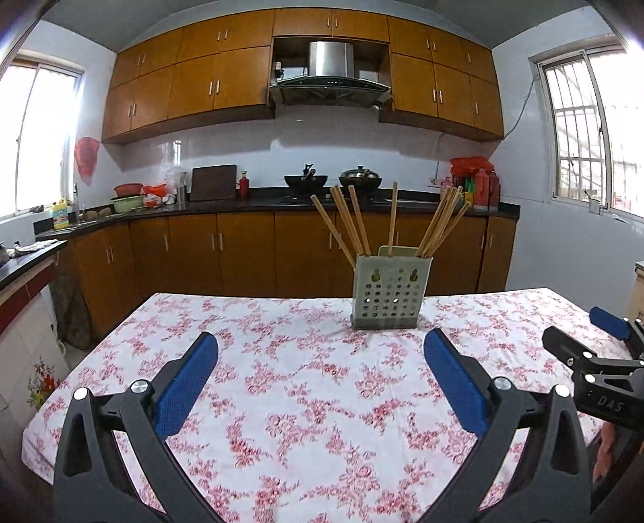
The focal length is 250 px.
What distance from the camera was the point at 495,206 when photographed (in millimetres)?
1755

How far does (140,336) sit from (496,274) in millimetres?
2243

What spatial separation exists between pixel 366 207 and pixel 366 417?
1380 mm

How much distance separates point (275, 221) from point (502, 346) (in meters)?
1.36

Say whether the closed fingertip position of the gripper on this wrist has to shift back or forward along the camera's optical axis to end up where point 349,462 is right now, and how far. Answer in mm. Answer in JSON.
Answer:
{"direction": "forward", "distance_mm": 58}

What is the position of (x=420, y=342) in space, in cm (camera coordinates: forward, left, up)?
(39.3, -17.3, -14.1)

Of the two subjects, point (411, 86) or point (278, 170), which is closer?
point (411, 86)

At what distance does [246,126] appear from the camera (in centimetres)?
181.1

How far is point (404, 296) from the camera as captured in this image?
42.0 centimetres

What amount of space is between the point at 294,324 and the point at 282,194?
167.6 cm

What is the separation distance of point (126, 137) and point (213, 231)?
4.642 ft

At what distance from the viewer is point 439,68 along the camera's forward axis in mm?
1384

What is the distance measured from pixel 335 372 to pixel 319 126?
198.7cm

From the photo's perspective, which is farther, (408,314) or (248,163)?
(248,163)

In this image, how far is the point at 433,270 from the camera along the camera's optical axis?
165.3cm

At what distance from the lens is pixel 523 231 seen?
1.51 meters

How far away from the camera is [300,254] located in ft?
5.13

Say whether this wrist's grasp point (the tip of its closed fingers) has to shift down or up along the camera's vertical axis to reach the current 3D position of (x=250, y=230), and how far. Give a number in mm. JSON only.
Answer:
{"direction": "up", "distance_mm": 229}

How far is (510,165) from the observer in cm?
157.2

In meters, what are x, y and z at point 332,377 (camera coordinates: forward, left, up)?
(0.317, -0.015, -0.161)

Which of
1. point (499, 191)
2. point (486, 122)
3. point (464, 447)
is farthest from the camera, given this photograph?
point (499, 191)

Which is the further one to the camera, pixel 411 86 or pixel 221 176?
pixel 221 176

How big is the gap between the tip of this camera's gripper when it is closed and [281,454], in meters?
0.18

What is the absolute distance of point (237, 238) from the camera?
150.7 cm

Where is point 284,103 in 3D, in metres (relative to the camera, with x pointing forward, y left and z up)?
(1.731, 0.300, 1.303)

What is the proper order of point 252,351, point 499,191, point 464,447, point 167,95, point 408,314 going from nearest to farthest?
point 464,447, point 252,351, point 408,314, point 167,95, point 499,191

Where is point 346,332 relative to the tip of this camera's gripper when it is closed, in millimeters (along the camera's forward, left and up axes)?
(300, -46, -92)
